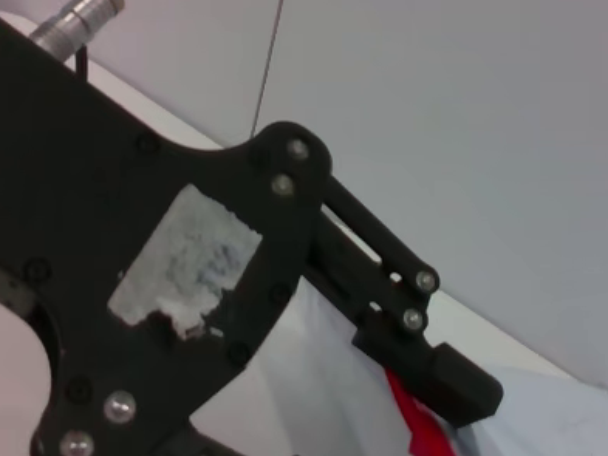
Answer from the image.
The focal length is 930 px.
Between pixel x=539, y=323 and pixel x=152, y=13, the one that lies farther from the camera is pixel x=152, y=13.
The distance separating pixel x=491, y=252 and pixel x=119, y=234 is roughly 356 mm.
The distance from the camera to pixel x=491, y=252 exceeds that to pixel x=163, y=285 by 329 mm.
From the lens, pixel x=119, y=234 is about 180 mm away.
In camera coordinates, pixel x=214, y=84 has a depth of 642 mm.
The estimated depth of pixel x=0, y=206 from the camera is 173 mm.
From pixel x=152, y=13 to pixel x=163, y=285 it is 528 mm.
Measured in 3D, the distance from pixel x=214, y=84 to pixel x=539, y=323 is 281 mm.
